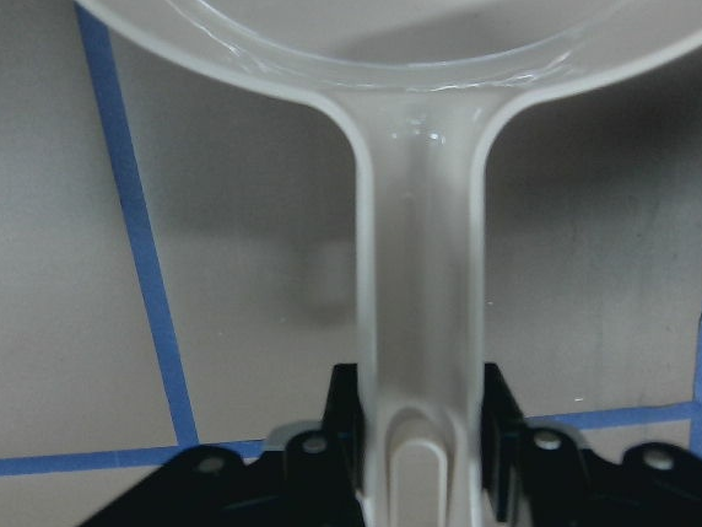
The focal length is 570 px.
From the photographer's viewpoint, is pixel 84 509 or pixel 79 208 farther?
pixel 84 509

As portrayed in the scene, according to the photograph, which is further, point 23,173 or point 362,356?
point 23,173

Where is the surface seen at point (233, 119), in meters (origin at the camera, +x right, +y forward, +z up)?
(-0.044, 0.217, 0.054)

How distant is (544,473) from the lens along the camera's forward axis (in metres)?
0.10

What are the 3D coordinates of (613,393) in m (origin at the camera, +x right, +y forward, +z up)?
(0.119, 0.256, -0.059)

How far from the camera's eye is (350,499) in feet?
0.29

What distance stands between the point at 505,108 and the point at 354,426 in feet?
0.28

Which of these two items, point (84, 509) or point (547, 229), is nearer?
point (547, 229)

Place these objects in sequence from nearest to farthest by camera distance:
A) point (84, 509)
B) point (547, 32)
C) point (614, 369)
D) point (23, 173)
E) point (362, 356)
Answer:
point (362, 356) < point (547, 32) < point (23, 173) < point (614, 369) < point (84, 509)

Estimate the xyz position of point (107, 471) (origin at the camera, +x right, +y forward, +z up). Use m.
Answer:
(-0.114, 0.275, -0.097)

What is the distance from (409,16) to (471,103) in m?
0.06

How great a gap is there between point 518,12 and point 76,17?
0.15 metres

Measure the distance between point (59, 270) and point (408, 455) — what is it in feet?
0.55

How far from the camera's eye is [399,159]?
0.15 metres

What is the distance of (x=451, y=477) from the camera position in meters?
0.15

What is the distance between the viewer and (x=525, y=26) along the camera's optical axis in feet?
0.59

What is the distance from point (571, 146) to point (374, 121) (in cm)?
10.5

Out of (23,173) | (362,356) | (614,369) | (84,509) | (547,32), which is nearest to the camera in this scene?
(362,356)

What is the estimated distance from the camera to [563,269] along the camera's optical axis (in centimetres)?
23.6

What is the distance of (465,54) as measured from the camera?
0.604ft

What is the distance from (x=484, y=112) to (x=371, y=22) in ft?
0.20

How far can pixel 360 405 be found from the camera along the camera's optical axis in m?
0.14

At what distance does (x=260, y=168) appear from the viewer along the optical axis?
22.4cm
